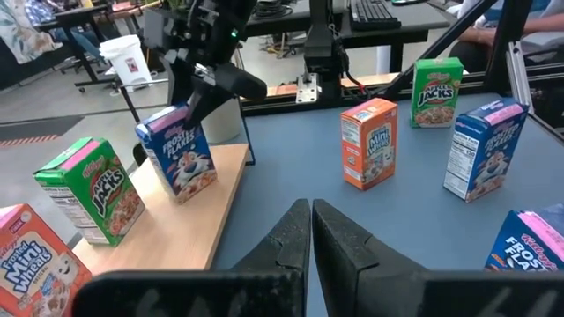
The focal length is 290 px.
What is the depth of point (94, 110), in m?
3.135
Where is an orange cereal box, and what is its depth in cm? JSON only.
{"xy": [368, 121], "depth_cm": 38.1}
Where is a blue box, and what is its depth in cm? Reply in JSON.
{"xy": [488, 127], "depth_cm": 32.7}
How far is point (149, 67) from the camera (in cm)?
354.2
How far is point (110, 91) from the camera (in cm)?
357.1
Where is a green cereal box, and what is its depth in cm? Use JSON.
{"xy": [83, 179], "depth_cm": 31.6}
